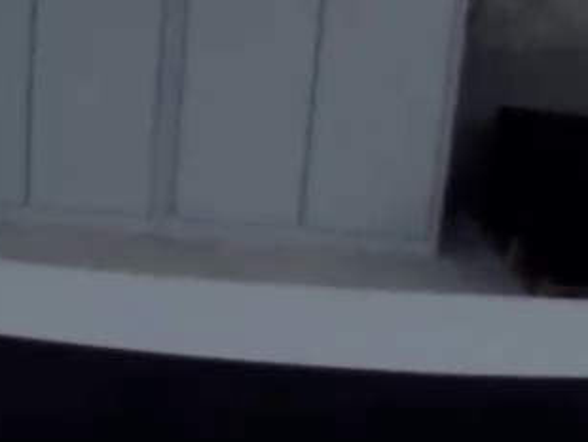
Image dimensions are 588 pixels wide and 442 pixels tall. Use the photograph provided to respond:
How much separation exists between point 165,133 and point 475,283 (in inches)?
46.85

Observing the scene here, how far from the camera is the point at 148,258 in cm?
351.4

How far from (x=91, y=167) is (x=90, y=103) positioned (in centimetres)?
23.2

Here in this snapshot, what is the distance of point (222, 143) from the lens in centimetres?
363.2

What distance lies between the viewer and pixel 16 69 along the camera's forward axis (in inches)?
139.41

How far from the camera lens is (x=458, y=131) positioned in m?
4.189

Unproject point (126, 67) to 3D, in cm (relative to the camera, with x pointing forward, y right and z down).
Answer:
(354.5, -58.1, -52.5)

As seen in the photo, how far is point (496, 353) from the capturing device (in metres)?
1.051

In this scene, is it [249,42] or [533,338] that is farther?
[249,42]

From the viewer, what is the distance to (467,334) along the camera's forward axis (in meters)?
1.098

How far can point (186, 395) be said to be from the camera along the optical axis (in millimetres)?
875

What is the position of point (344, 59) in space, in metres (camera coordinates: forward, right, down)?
(3.546, 0.171, -0.549)

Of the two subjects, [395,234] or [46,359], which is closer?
[46,359]

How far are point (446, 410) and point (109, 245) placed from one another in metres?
2.810

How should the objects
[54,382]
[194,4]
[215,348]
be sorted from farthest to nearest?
[194,4] > [215,348] > [54,382]

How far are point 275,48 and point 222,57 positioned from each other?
0.605 feet

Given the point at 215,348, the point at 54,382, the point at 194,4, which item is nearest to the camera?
the point at 54,382

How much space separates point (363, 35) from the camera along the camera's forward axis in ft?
11.547

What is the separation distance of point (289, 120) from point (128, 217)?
0.676 m

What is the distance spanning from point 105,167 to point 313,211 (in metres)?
0.756

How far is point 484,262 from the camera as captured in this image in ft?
12.438

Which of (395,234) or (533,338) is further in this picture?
(395,234)

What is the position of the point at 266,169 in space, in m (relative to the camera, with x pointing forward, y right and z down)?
(3.663, -0.096, -0.179)
